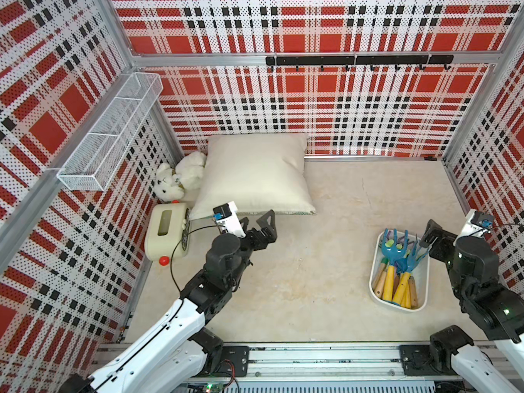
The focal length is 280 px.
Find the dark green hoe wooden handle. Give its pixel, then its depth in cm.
(414, 303), 82.8 cm
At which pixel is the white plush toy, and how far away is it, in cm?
(171, 183), 105.0 cm
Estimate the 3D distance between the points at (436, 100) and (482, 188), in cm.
37.2
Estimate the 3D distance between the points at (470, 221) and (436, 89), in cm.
61.4
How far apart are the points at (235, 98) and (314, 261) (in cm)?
66.1
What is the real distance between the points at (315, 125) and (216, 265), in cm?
77.5
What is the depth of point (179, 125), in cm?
115.4
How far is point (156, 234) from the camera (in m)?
0.888
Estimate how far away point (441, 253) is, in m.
0.643
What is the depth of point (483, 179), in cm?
104.7
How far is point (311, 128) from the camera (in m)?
1.190
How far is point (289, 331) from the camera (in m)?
0.801
